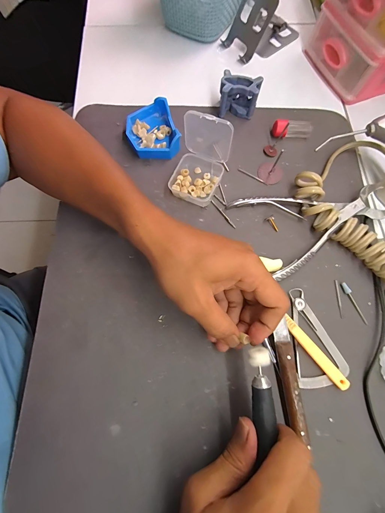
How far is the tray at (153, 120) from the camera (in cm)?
32.0
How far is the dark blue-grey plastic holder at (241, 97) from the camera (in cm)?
32.9
